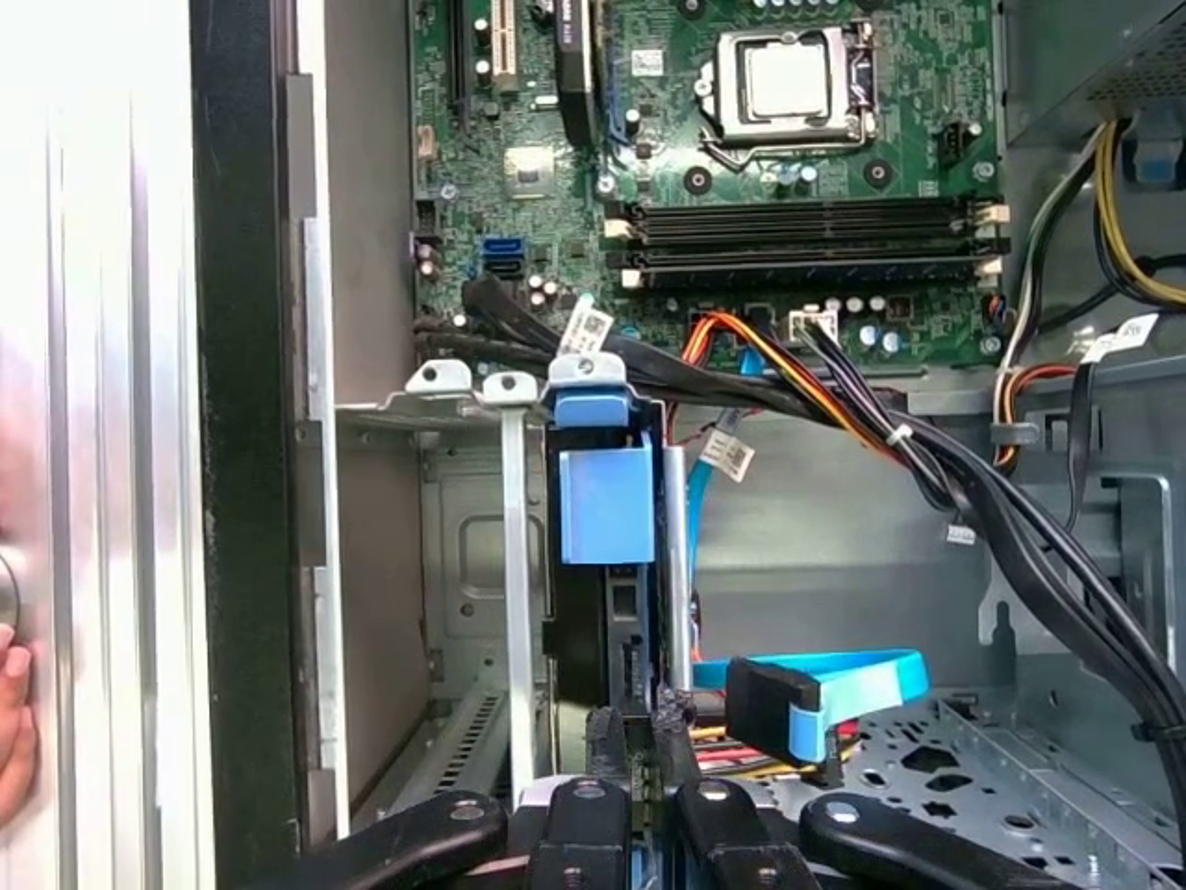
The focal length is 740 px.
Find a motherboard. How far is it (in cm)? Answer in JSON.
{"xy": [775, 162], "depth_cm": 30.4}
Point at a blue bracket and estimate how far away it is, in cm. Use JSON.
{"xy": [862, 685], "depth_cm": 16.6}
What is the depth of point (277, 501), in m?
0.15
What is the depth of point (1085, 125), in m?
0.29
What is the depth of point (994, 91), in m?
0.30
